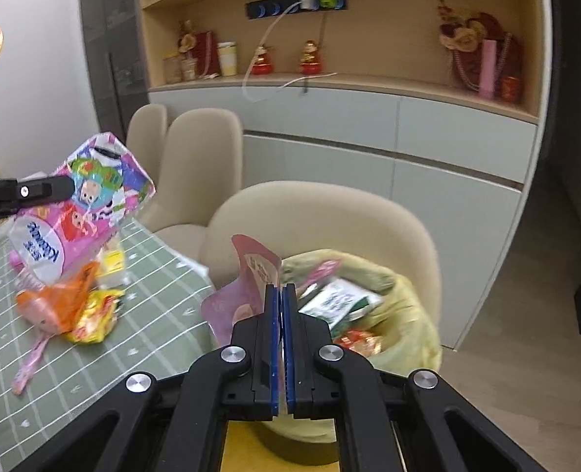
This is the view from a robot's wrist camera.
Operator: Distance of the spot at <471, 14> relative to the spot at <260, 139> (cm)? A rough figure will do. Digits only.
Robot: 94
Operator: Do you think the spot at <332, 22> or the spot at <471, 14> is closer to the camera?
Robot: spot at <471, 14>
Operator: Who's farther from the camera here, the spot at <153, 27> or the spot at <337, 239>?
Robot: spot at <153, 27>
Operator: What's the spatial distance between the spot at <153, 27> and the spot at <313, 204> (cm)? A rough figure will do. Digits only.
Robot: 146
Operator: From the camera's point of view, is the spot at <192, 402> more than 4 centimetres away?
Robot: yes
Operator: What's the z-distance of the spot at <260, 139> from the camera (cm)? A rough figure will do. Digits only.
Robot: 111
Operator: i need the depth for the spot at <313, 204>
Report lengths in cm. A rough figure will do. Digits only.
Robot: 43
